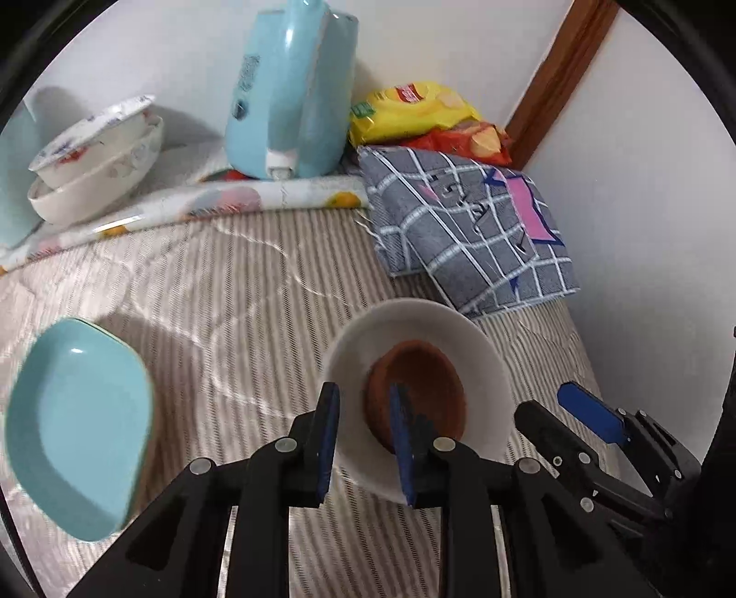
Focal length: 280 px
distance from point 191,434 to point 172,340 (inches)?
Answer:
2.8 inches
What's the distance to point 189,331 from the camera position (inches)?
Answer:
7.3 inches
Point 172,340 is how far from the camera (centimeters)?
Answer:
17.6 centimeters
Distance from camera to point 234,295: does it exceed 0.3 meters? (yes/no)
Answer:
No
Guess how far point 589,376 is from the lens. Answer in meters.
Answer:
0.272 meters
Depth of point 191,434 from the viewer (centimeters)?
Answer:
15.1 centimeters
